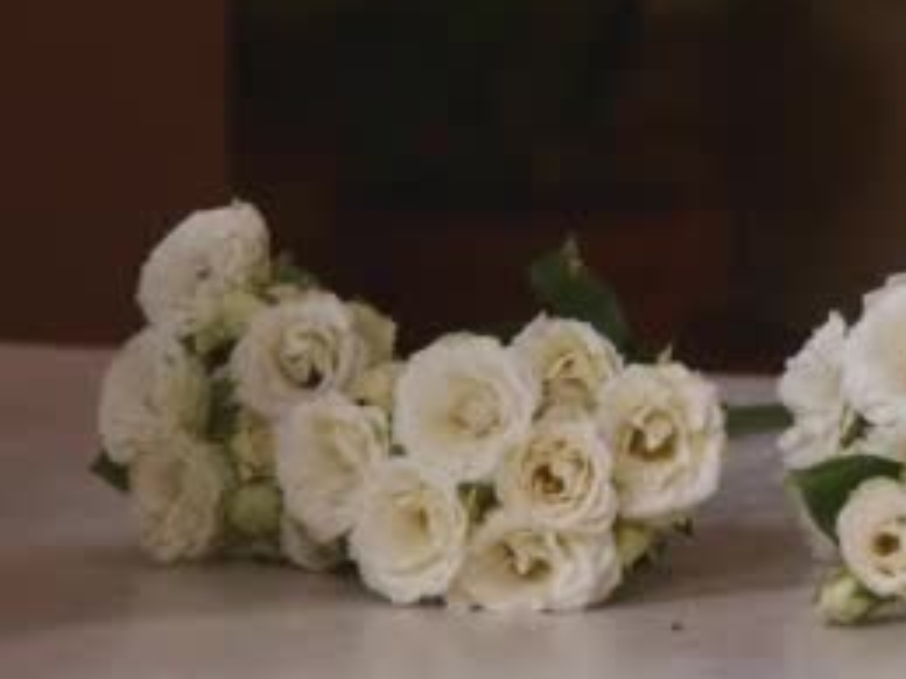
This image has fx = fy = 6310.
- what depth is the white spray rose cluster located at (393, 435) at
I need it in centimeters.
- 217cm.
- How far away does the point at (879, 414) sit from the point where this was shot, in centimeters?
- That's 212cm.
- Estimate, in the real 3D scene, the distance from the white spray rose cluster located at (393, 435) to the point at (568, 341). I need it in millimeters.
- Around 69mm, point to point.
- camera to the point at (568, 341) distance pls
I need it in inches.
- That's 85in.
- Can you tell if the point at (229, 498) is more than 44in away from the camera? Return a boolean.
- true
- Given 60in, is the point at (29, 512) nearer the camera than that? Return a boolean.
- false
